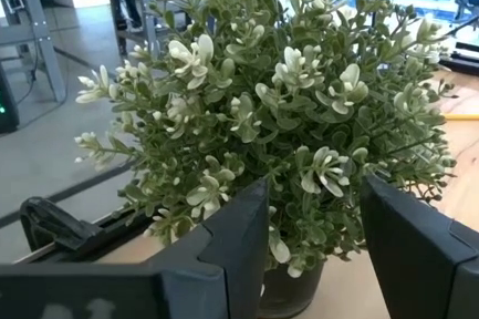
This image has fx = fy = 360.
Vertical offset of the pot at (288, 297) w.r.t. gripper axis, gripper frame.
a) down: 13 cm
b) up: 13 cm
a
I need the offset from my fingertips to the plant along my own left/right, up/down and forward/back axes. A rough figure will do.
Left: 1 cm, up: 2 cm, forward: 4 cm.
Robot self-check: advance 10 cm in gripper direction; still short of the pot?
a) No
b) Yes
a
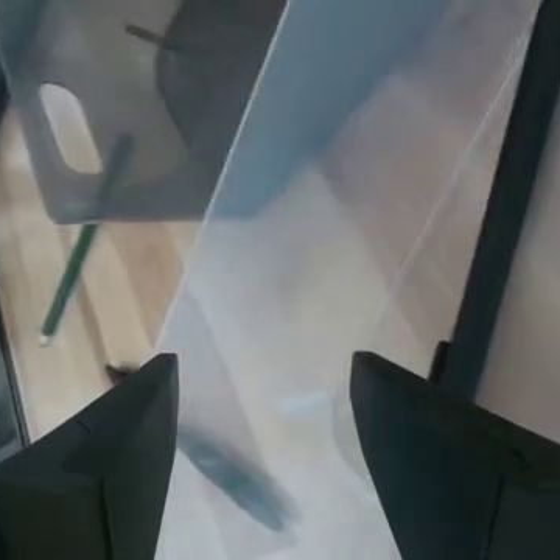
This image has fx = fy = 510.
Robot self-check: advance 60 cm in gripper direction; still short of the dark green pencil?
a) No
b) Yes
a
